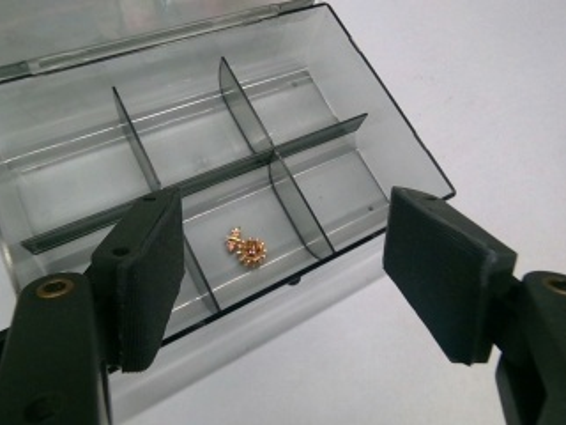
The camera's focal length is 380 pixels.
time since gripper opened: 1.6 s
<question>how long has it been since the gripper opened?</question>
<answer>1.6 s</answer>
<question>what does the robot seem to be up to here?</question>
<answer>picking from or placing into a compartment</answer>
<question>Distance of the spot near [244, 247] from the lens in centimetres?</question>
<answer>About 19.0 cm.</answer>
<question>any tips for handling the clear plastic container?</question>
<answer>grip it gently and keep it level so nothing spills out while the lid is open.</answer>
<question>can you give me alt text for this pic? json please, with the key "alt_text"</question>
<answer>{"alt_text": "black gripper fingers over an open clear divided box with something small and gold-coloured in one compartment"}</answer>
